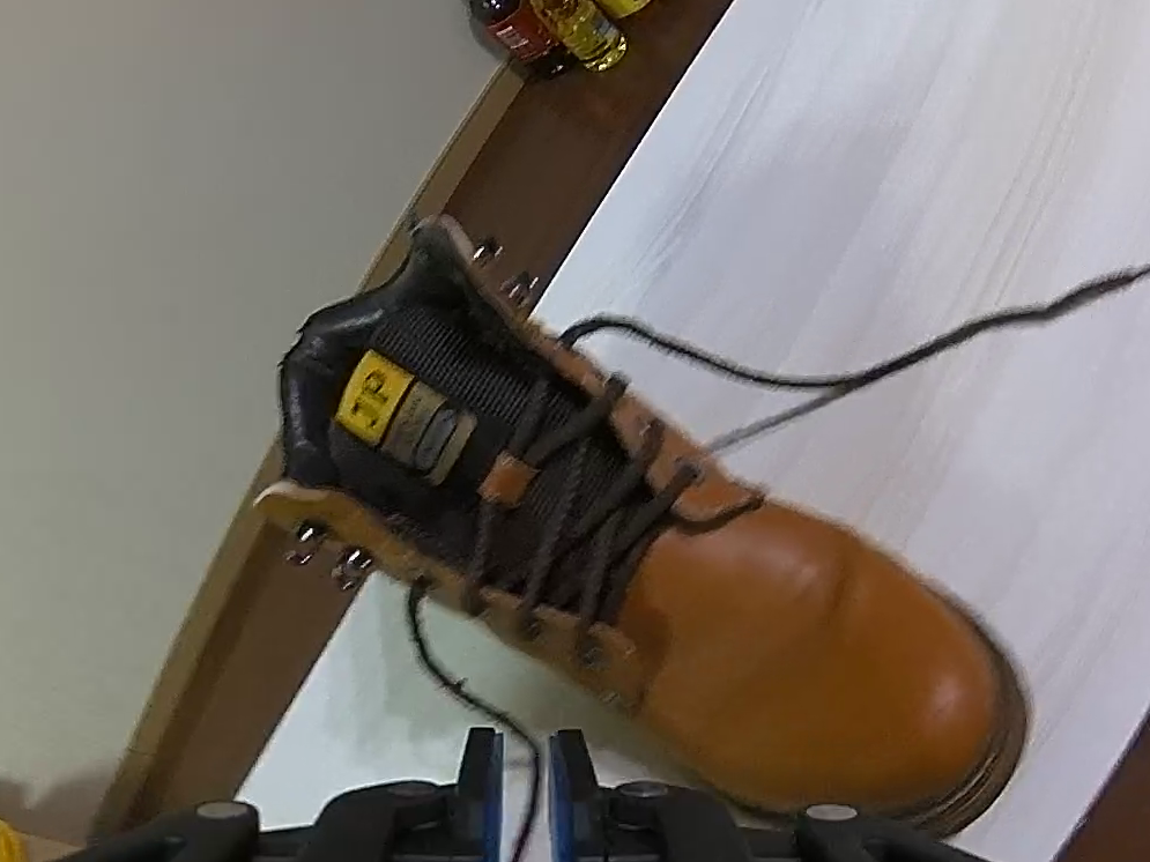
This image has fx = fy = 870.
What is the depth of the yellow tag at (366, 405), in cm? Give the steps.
Actual size ~ 2.6 cm
Opposite edges: (352, 433), (390, 363)
Apparent size = sqrt((390 - 352)**2 + (433 - 363)**2) = 80 px
Distance from the camera = focal length * actual size / apparent size = 870 * 2.6 / 80 = 28.3 cm
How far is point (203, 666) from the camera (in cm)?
207.7
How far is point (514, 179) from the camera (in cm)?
185.0
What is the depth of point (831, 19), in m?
0.411
